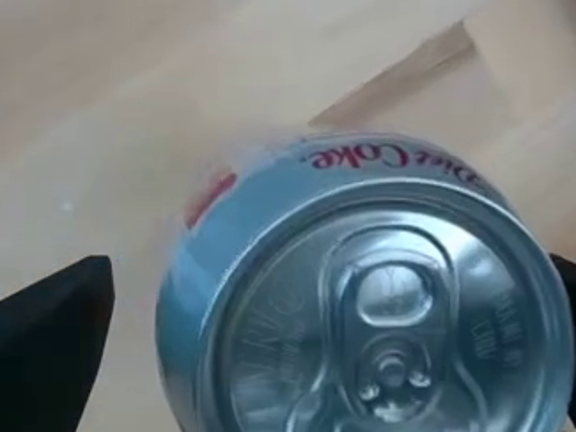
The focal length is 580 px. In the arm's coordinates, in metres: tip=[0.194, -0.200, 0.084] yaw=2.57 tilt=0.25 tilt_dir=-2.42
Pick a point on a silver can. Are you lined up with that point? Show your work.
Silver can: at (367, 331)
Where the gripper would land: (327, 289)
Gap right in the image ≈ 0.001 m
Gap up in the image ≈ 0.002 m
Image right, in the arm's axes = (cos(yaw), sin(yaw)) = (cos(2.57), sin(2.57)) = (-0.841, 0.541)
Image up, in the arm's axes = (-sin(yaw), cos(yaw)) = (-0.541, -0.841)
Move = gap right × image right + gap up × image up = 0.001 × (-0.841, 0.541) + 0.002 × (-0.541, -0.841) = (-0.002, -0.001) m
Target = tip + move = (0.194, -0.200) + (-0.002, -0.001) = (0.192, -0.201) m
Distance to move = √((-0.002)² + (-0.001)²) = 0.002 m
Lined up (within 0.02 m)? 0.002 < 0.02, so yes
